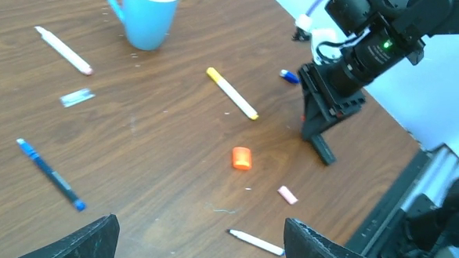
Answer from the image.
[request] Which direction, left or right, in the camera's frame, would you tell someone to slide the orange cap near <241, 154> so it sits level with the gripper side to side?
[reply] left
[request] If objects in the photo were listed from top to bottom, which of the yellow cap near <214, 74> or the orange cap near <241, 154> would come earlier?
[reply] the yellow cap
